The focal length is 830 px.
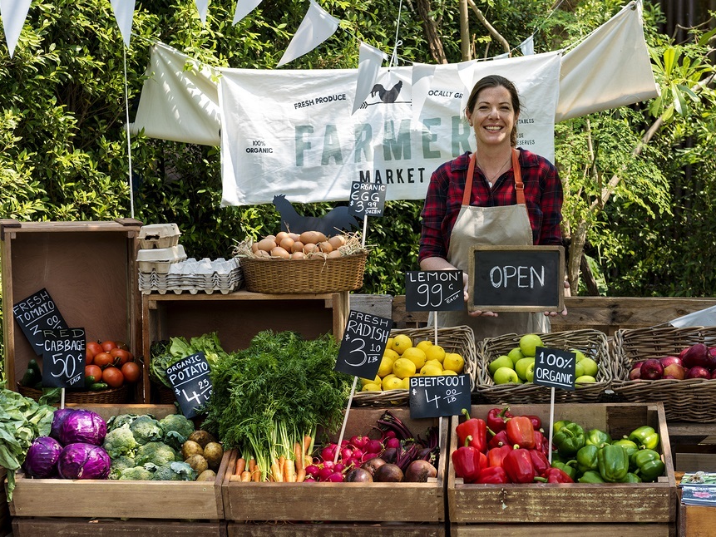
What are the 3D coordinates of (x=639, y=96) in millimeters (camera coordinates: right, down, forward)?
(1748, -1070, 5166)

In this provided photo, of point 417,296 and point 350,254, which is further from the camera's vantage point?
point 350,254

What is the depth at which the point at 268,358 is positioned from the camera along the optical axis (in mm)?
3227

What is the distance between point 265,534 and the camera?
274cm

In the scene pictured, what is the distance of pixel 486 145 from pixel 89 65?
9.36 feet

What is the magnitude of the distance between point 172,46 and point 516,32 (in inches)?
118

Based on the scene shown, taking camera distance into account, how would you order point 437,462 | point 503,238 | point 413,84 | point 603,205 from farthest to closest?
1. point 603,205
2. point 413,84
3. point 503,238
4. point 437,462

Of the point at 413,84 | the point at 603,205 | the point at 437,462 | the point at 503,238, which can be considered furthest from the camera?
the point at 603,205

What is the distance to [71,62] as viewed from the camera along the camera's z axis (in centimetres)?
524

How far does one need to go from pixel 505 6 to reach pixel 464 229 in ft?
12.1

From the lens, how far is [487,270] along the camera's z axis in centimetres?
328

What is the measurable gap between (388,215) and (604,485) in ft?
13.4

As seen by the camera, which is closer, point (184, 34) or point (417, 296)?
point (417, 296)

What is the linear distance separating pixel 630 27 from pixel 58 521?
4165mm

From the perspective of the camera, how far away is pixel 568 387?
116 inches

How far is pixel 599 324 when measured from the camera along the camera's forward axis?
5.09 meters

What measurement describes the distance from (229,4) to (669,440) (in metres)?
4.21

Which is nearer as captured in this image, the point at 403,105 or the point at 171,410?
the point at 171,410

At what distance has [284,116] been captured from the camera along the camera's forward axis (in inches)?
209

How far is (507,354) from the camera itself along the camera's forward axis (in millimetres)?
3573

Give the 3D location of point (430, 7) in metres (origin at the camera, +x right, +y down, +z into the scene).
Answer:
(0.57, -2.05, 6.57)

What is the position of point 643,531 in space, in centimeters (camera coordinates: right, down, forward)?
(89, 83, 261)

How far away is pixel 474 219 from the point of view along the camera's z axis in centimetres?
372
